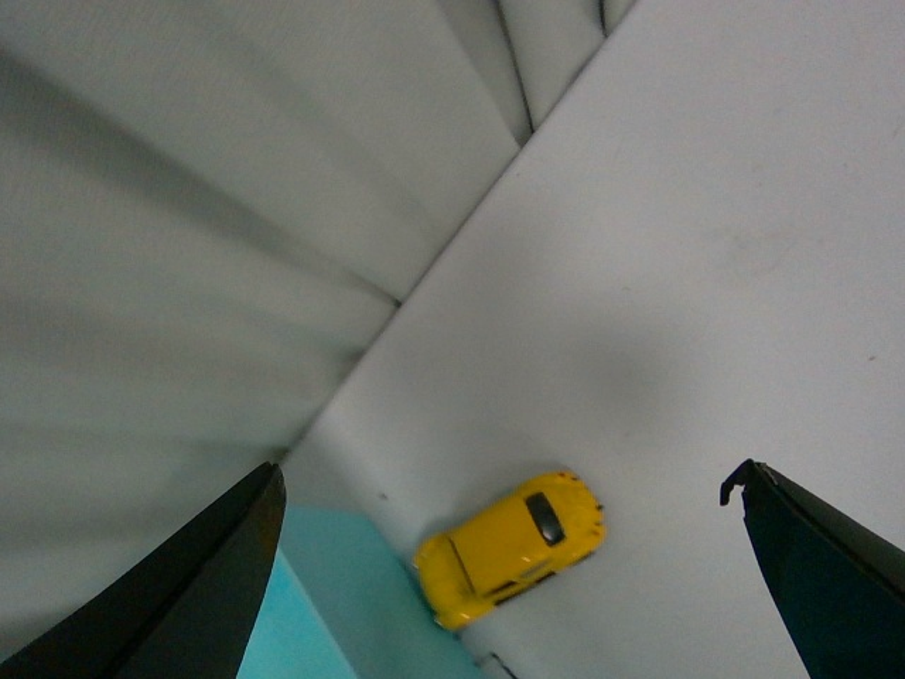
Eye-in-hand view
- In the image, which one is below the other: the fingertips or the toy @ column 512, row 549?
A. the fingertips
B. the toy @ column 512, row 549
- B.
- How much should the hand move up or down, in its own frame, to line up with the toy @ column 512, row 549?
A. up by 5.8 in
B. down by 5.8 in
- B.
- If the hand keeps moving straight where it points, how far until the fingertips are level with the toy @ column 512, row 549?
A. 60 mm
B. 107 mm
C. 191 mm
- B.
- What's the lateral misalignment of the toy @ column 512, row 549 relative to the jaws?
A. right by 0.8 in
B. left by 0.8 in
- A.
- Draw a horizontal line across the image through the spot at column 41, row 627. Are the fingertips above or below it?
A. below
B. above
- B.
